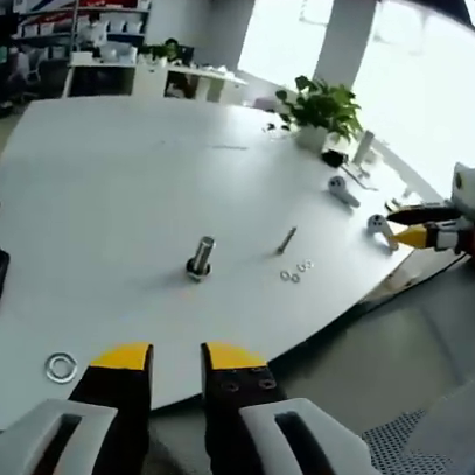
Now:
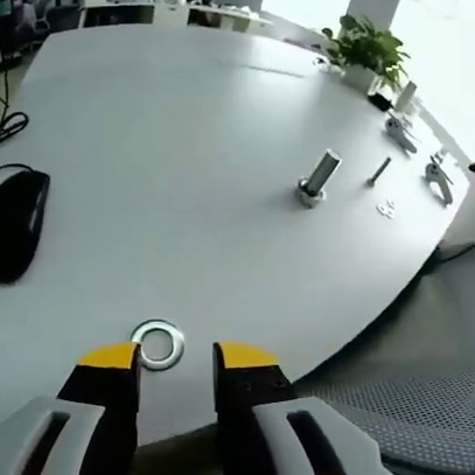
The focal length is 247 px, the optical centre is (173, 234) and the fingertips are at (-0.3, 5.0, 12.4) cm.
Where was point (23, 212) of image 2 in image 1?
out of view
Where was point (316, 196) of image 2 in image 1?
[202, 274]
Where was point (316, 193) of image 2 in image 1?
[201, 271]
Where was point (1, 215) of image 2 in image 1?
out of view
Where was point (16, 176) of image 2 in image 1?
out of view
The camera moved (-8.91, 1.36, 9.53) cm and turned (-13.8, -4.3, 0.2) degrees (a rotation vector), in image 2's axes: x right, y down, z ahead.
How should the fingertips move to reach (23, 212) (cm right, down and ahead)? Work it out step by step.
In image 1: out of view, so can't triangulate
Depth by eye ≈ 17.3 cm
Right of the camera ≈ -12.1 cm
Down from the camera ≈ -1.7 cm
From the fingertips = (right, down, depth) − fingertips = (-12.1, -1.7, 17.3) − (-0.3, 5.0, 12.4) = (-11.8, -6.7, 4.9) cm
Would the fingertips close on that exact spot? no
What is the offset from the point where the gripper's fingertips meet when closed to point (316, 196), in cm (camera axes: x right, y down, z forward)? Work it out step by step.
In image 1: (202, 274)
Lens distortion: too large to triangulate
Depth by eye ≈ 23.0 cm
Right of the camera ≈ 15.3 cm
Down from the camera ≈ -4.0 cm
From the fingertips = (right, down, depth) − fingertips = (15.3, -4.0, 23.0) − (-0.3, 5.0, 12.4) = (15.6, -9.0, 10.6) cm
Would the fingertips close on that exact spot? no
